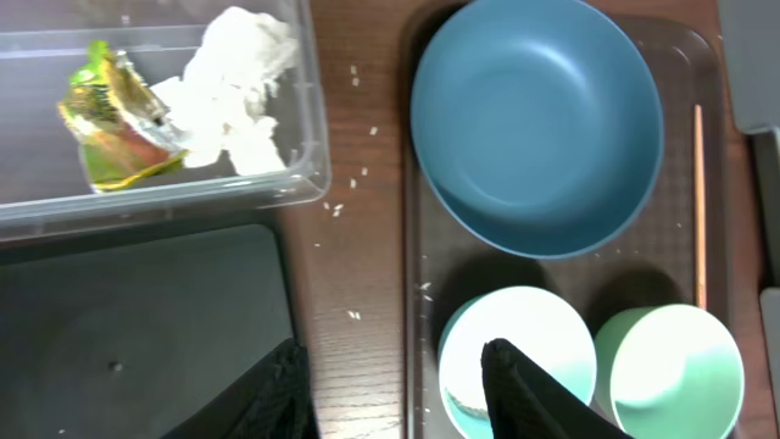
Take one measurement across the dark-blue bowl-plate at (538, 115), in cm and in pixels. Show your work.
True size ≈ 19.5 cm
Edges: (412, 129), (662, 129)
Size in pixels = 662 - 412 = 250 px
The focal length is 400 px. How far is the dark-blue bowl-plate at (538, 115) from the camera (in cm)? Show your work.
Distance = focal length * true size / size in pixels = 400 * 19.5 / 250 = 31.2 cm
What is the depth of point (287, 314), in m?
0.298
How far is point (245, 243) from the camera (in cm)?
29.5
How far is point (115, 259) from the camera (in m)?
0.280
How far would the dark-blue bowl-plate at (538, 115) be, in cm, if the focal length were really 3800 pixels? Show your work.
Distance = focal length * true size / size in pixels = 3800 * 19.5 / 250 = 296.4 cm
